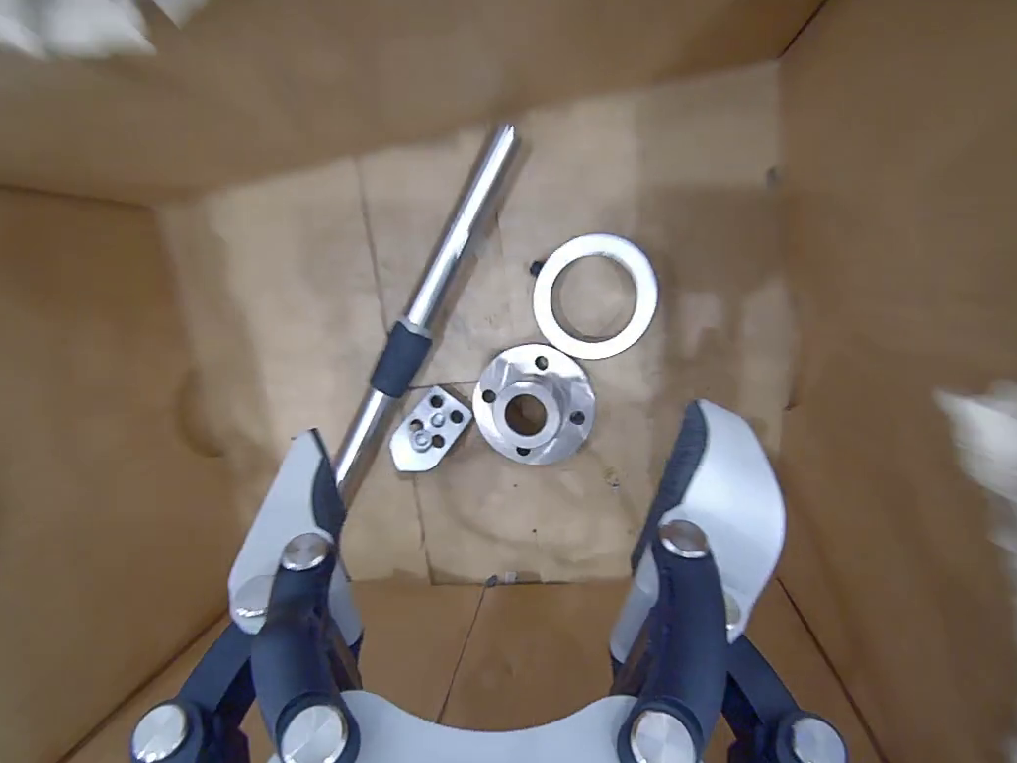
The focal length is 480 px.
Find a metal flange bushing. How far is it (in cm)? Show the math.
Pixel: (533, 398)
Edge pixels: (479, 377), (588, 432)
Size in pixels = sqrt((588 - 479)^2 + (432 - 377)^2) = 122 px
True size: about 5.5 cm
Distance from the camera = focal length * true size / size in pixels = 480 * 5.5 / 122 = 21.6 cm
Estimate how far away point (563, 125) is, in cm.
19.4
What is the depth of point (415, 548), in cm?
25.6
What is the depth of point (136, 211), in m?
0.219
